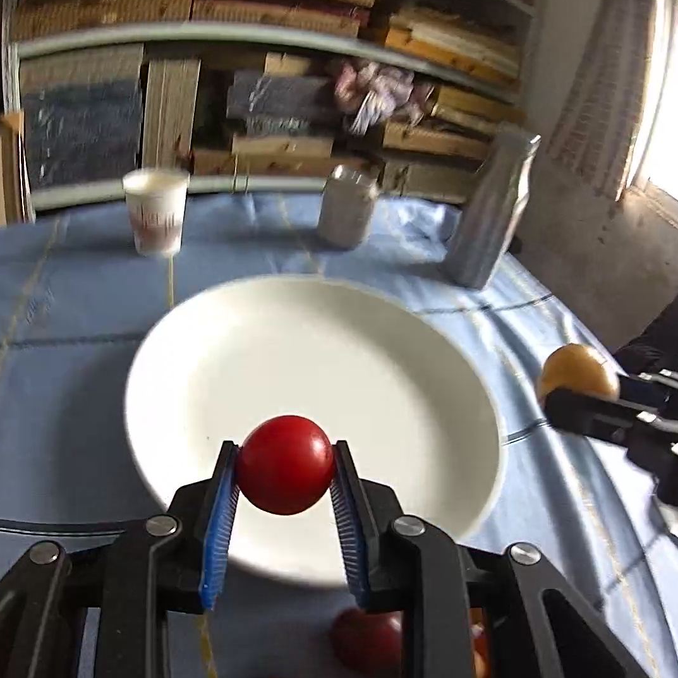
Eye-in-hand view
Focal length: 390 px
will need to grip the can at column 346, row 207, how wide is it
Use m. 0.063 meters wide.
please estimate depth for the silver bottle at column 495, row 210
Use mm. That's 383 millimeters.
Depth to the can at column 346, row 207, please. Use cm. It's 43.0 centimeters away.
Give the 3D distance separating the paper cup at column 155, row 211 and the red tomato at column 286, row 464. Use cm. That's roughly 34.4 centimeters.
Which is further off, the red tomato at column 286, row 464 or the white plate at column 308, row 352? The white plate, by depth.
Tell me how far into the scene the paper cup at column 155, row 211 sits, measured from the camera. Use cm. 36.6 centimeters or so.
